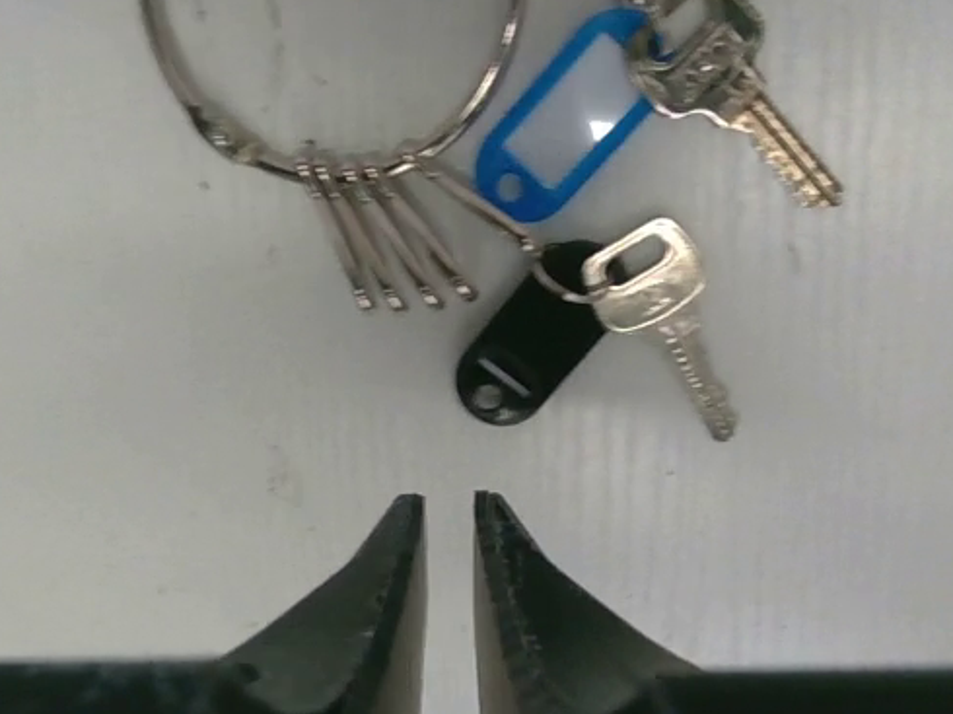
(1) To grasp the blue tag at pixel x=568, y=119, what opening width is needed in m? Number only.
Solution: 0.023
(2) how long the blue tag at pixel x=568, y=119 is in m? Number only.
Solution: 0.040
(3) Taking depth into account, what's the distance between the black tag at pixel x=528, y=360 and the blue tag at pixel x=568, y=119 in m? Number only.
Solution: 0.053
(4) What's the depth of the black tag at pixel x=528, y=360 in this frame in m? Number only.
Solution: 0.192
